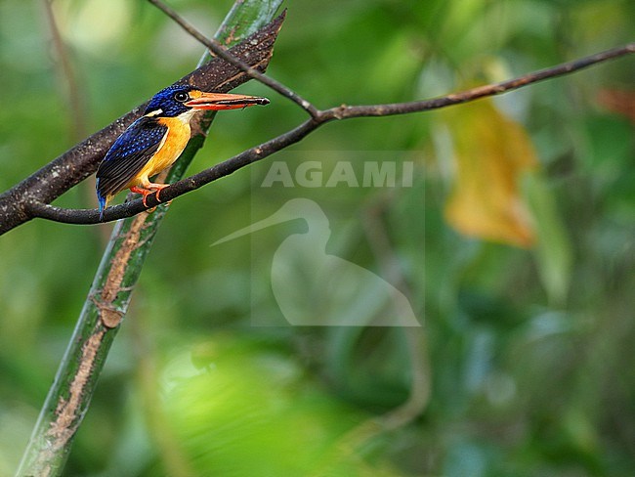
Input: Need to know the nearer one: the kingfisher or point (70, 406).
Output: The kingfisher.
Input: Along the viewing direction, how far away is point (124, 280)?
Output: 0.666 meters.
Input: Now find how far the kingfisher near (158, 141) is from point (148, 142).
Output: 0.005 meters.
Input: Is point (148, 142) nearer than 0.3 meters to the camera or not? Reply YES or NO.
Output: NO.
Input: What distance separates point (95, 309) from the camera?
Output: 0.668 meters.
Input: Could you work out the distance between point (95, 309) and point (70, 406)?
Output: 0.055 meters.
